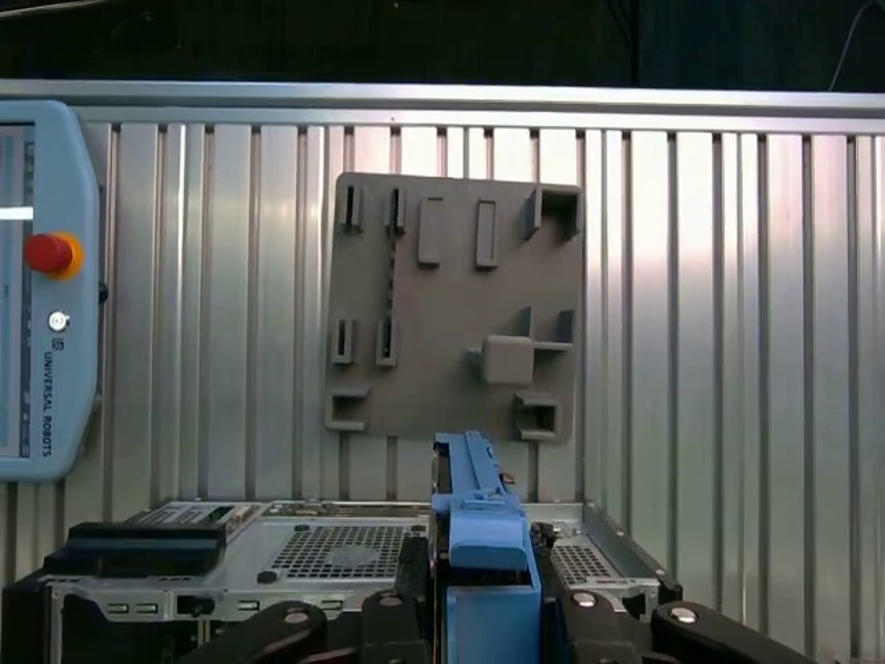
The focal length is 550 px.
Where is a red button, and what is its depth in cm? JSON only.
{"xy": [47, 252], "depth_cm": 39.4}
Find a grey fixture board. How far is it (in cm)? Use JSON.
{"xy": [457, 298], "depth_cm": 45.3}
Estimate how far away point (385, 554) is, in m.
0.340
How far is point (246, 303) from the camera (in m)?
0.457
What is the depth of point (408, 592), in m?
0.115
